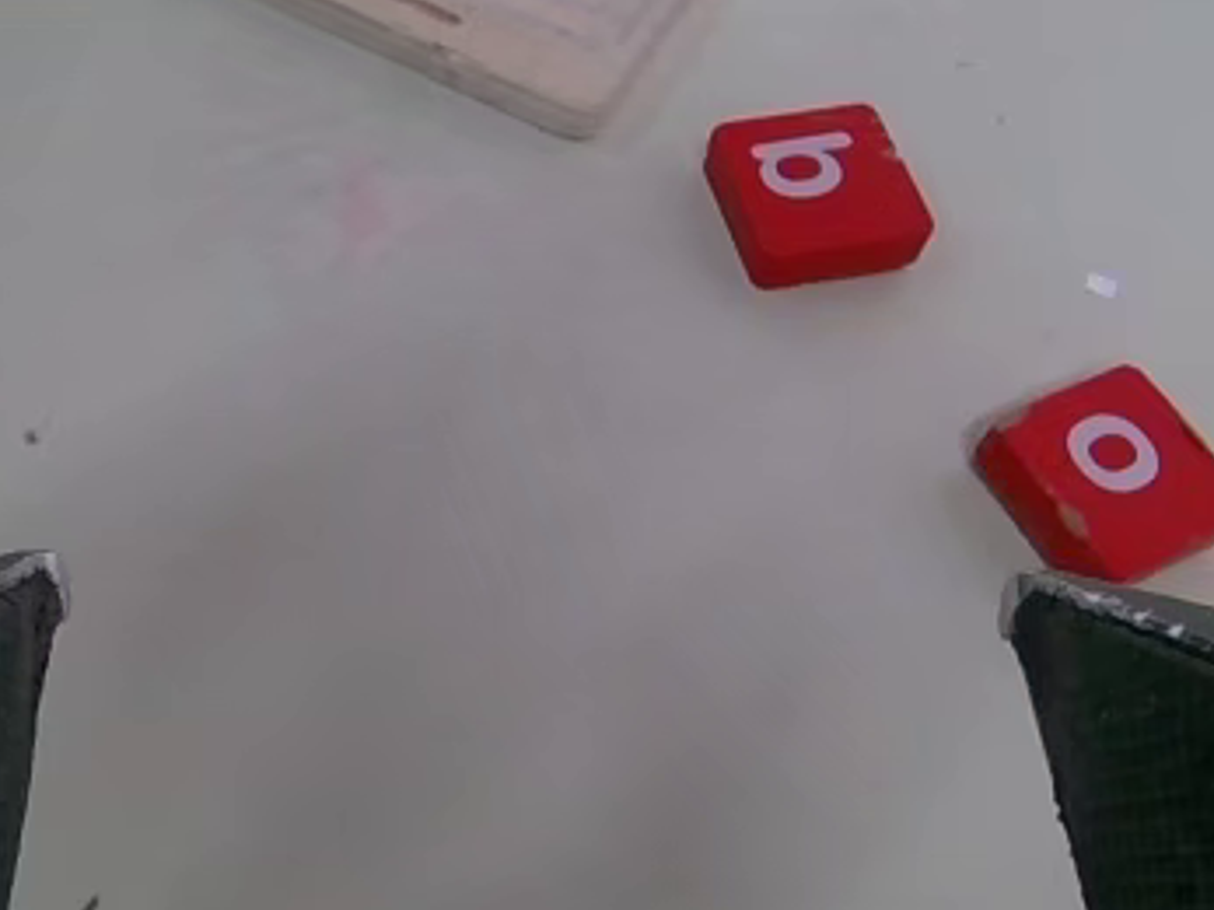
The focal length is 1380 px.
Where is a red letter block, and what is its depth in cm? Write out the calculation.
Location: (1100, 470)
Endpoints: (1046, 397), (1175, 562)
Apparent size = √((1175 − 1046)² + (562 − 397)²) = 209 px
Actual size ≈ 3.1 cm
Depth = focal length × actual size / apparent size = 1380 × 3.1 / 209 = 20.5 cm
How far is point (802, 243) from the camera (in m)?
0.227
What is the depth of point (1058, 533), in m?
0.202
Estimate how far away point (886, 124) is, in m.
0.248
